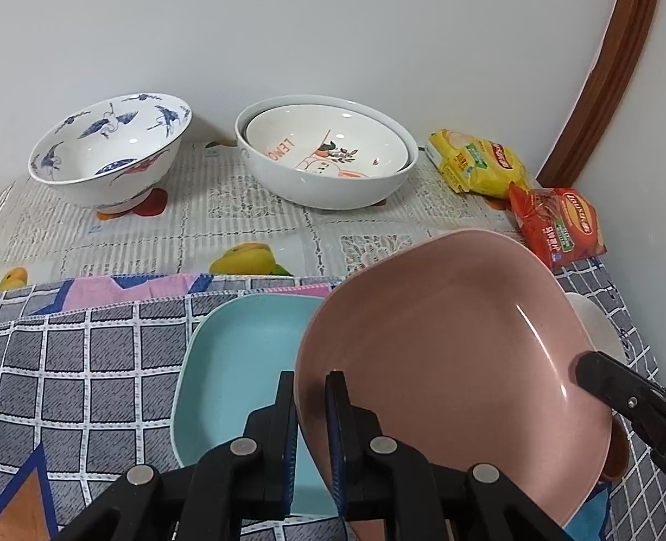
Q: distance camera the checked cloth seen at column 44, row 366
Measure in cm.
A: Approximately 17.4 centimetres.
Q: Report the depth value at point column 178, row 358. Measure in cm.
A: Approximately 21.3 centimetres.
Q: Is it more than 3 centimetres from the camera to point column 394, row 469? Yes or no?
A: Yes.
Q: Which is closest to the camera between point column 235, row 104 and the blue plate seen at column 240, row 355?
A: The blue plate seen at column 240, row 355.
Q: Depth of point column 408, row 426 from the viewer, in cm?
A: Approximately 12.7 centimetres.
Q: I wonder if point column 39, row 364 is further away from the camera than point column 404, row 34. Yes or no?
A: No.
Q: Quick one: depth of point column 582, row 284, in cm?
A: Approximately 37.0 centimetres.
